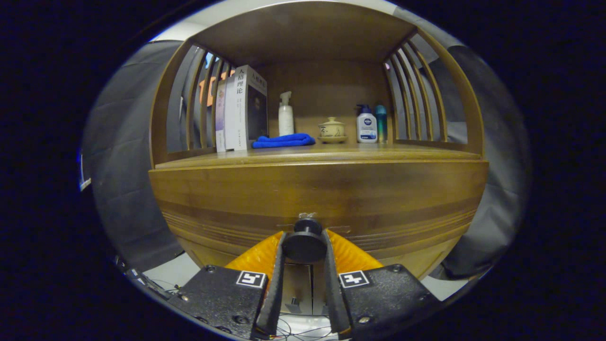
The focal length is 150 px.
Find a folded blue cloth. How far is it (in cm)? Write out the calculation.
Location: (283, 141)
Edges: (252, 143), (314, 138)
Size in pixels = √((314 - 252)² + (143 - 138)²) = 62 px
Actual size ≈ 14.5 cm
Depth = focal length · actual size / size in pixels = 150 · 14.5 / 62 = 35.1 cm
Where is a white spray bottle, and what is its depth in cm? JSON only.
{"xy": [285, 116], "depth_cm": 41.3}
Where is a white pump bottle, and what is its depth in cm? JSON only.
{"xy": [367, 124], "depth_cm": 41.4}
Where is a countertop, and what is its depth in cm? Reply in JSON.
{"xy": [321, 154], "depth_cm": 13.5}
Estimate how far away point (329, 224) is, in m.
0.139
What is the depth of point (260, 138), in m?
0.349
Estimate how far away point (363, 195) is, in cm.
13.0
